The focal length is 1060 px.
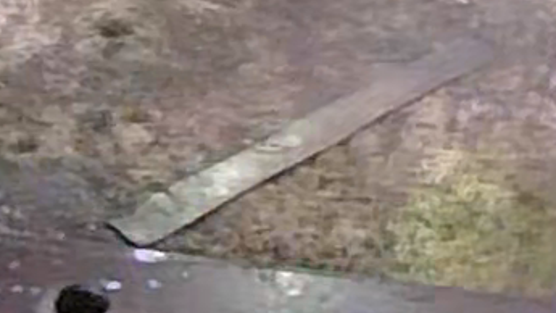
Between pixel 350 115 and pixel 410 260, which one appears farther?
pixel 350 115

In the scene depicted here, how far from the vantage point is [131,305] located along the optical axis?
18.26 inches

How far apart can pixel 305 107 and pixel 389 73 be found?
0.075 meters

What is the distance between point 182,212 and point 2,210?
104 mm

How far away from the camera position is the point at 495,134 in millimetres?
700

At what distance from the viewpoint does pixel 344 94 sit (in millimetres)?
701

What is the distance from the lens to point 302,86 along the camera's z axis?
0.701m

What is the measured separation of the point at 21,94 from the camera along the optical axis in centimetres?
68.4

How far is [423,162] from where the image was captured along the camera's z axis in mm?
666

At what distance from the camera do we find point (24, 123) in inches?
25.97

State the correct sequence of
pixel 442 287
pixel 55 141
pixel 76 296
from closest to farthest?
pixel 76 296, pixel 442 287, pixel 55 141

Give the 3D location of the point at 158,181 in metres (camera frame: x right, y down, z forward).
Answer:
(-0.071, 0.015, 0.625)

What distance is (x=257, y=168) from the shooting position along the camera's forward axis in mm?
644

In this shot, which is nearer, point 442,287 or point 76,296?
point 76,296

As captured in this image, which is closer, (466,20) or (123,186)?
(123,186)

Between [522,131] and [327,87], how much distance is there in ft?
0.427

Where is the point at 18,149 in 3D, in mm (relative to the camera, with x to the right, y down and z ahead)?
(-159, -5, 640)

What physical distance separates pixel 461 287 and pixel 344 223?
7.8 centimetres

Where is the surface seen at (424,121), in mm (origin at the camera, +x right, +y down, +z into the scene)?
(95, -22, 696)

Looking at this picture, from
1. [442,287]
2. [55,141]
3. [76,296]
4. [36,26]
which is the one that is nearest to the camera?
[76,296]

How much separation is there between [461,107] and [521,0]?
162 millimetres

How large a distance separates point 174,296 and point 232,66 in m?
0.271

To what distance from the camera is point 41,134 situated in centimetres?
65.2
